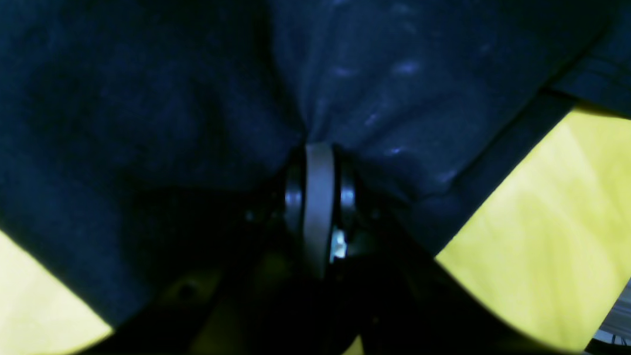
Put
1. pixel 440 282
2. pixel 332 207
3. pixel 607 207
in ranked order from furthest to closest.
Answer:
1. pixel 607 207
2. pixel 332 207
3. pixel 440 282

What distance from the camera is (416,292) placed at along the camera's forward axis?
0.211 feet

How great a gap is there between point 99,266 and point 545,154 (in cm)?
16.9

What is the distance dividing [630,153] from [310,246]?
0.157 meters

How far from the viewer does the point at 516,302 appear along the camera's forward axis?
0.128 metres

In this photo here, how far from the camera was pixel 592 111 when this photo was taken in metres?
0.141

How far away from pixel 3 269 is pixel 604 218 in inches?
8.79

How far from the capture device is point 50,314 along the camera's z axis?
0.290ft

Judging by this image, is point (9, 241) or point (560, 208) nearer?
point (9, 241)

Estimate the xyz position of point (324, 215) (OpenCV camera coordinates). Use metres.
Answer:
(0.003, 0.012, 0.098)

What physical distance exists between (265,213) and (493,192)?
93mm

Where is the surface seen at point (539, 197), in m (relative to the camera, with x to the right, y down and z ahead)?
(0.094, 0.008, 0.133)

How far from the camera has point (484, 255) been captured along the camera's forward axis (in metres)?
0.125

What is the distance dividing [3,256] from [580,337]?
8.54 inches

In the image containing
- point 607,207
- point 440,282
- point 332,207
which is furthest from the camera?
point 607,207

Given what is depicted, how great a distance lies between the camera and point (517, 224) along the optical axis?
0.129 metres

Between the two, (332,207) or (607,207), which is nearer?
(332,207)

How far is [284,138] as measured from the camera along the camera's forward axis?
0.362ft

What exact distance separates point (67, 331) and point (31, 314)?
1.1cm

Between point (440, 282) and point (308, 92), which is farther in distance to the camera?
point (308, 92)

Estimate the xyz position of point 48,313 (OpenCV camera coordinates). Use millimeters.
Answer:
(-77, 39, 88)

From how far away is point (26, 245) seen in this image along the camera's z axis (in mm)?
86

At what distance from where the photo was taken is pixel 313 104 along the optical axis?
11.1cm
